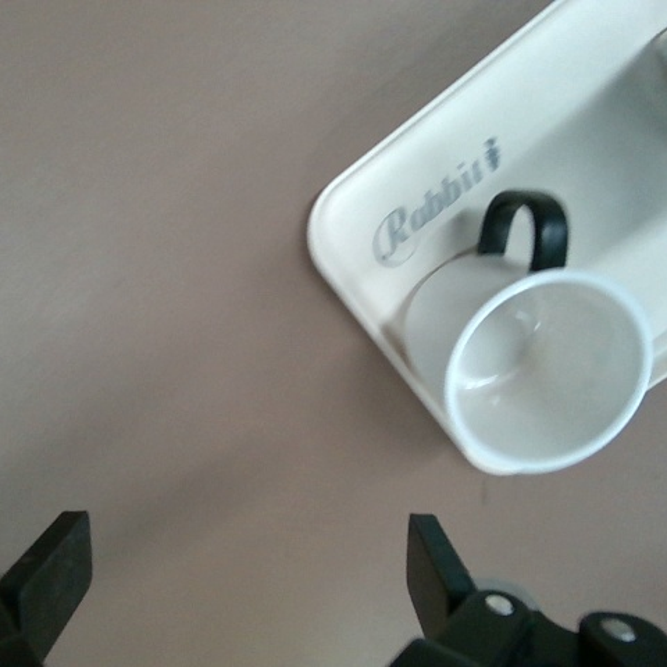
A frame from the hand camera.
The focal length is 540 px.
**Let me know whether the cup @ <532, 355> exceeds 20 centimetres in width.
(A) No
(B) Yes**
(A) No

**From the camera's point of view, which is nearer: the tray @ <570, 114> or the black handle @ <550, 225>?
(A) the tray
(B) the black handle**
(B) the black handle

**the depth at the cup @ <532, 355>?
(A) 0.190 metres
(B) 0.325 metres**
(B) 0.325 metres

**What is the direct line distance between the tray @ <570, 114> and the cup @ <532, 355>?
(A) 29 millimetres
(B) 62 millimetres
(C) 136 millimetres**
(C) 136 millimetres

